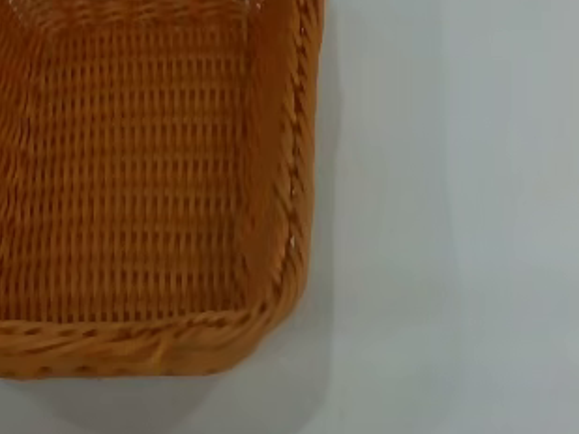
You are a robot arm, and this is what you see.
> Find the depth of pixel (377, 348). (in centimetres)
51.6cm
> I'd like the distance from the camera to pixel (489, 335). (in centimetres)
51.8cm
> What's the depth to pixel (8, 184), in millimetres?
564mm
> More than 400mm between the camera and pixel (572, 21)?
yep
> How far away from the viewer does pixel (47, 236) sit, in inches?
21.6in
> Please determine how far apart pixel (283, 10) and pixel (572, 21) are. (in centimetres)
16.6cm
